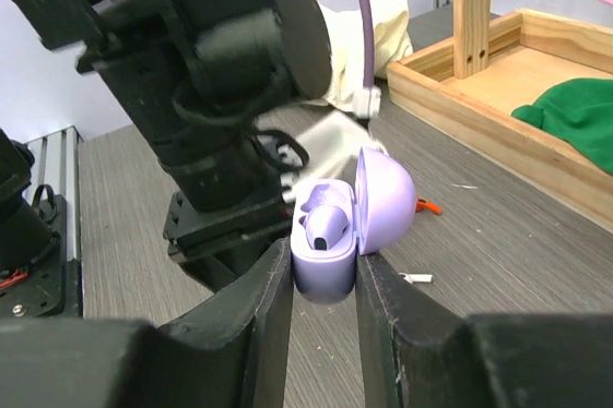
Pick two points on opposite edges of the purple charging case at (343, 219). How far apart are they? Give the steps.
Real size: about 4.7 cm
Edge pixels: (292, 275), (396, 163)
Size in pixels = sqrt((396 - 292)^2 + (275 - 163)^2) = 153 px
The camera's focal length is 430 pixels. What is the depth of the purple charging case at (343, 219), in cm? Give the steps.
Depth = focal length * real size / size in pixels = 430 * 4.7 / 153 = 13.2 cm
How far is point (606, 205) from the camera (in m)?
0.342
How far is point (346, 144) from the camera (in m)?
0.258
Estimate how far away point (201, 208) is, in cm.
26.7
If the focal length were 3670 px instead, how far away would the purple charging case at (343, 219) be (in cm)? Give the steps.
Depth = focal length * real size / size in pixels = 3670 * 4.7 / 153 = 112.7 cm
